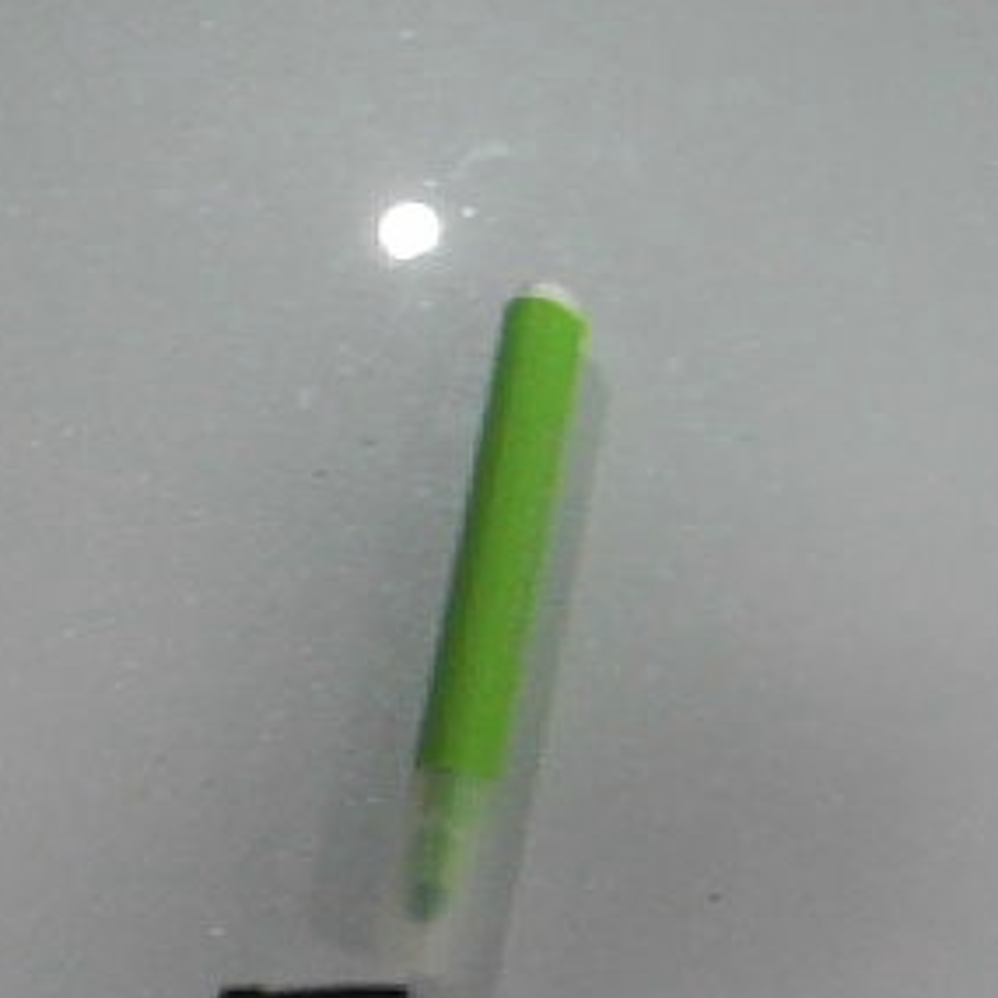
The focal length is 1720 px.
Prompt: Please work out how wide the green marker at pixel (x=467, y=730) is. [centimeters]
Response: About 1.5 centimeters.

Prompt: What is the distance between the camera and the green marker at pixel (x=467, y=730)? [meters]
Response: About 0.307 meters.

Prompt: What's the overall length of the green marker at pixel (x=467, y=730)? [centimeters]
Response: About 12.0 centimeters.

